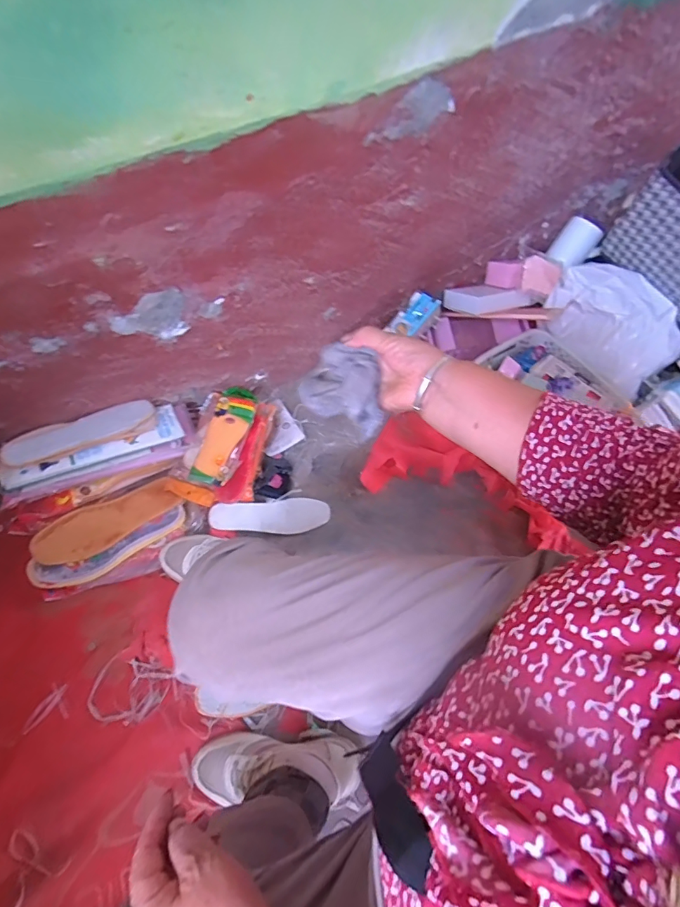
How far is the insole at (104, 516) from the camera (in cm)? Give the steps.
Endpoints: (29, 552), (175, 479)
True size ≈ 27.9 cm
Size in pixels = √((175 - 29)² + (552 - 479)²) = 163 px
Focal length ≈ 450 px
Distance = focal length · true size / size in pixels = 450 · 27.9 / 163 = 77.0 cm
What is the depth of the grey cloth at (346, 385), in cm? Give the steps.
Endpoints: (303, 378), (385, 420)
True size ≈ 9.9 cm
Size in pixels = √((385 - 303)² + (420 - 378)²) = 92 px
Distance = focal length · true size / size in pixels = 450 · 9.9 / 92 = 48.4 cm
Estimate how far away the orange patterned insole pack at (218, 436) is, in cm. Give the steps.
Endpoints: (244, 388), (204, 484)
True size ≈ 19.8 cm
Size in pixels = √((244 - 204)² + (484 - 388)²) = 104 px
Distance = focal length · true size / size in pixels = 450 · 19.8 / 104 = 85.7 cm
